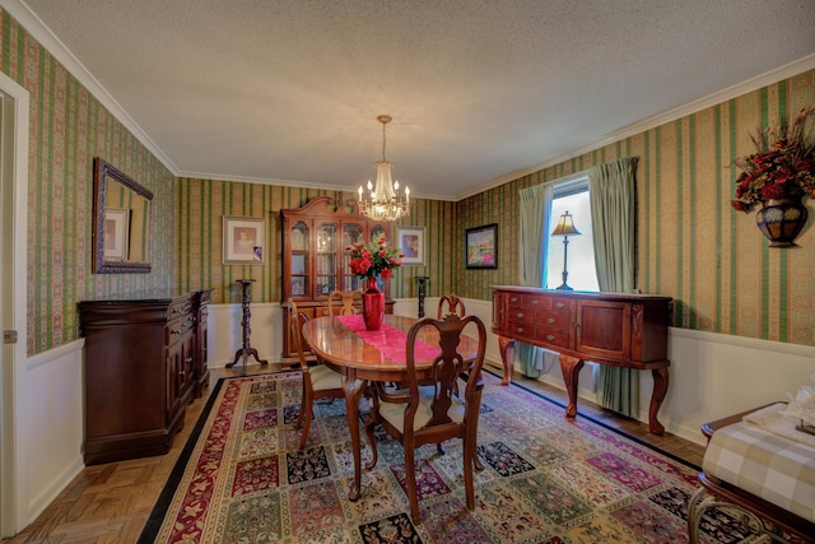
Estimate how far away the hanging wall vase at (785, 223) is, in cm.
194.6
